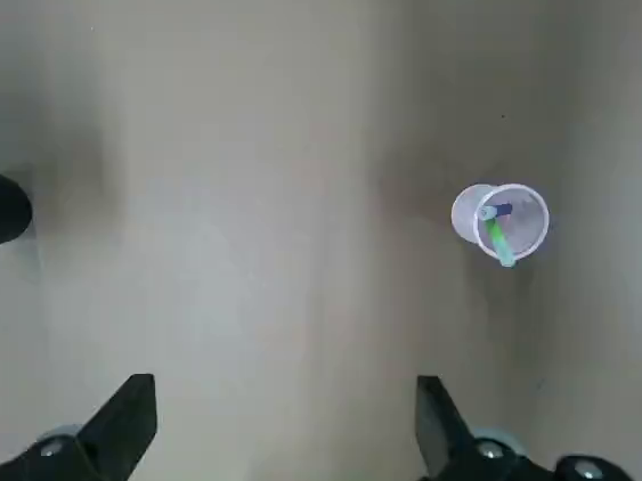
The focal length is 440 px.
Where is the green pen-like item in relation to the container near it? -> It is inside the white cup.
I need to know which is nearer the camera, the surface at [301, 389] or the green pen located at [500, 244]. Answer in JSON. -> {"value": "green pen located at [500, 244]"}
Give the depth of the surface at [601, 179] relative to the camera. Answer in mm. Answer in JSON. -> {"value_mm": 617}
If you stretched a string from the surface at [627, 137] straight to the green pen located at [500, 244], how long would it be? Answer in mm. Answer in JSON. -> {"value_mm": 262}
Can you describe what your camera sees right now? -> I'm looking down at a mostly bare, pale greyish surface with soft shadows and reflections. A white cup holding a couple of pens or markers is on the right, and part of a dark rounded object shows at the left edge. My two black gripper fingers are visible at the bottom corners.
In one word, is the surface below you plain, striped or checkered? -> Plain
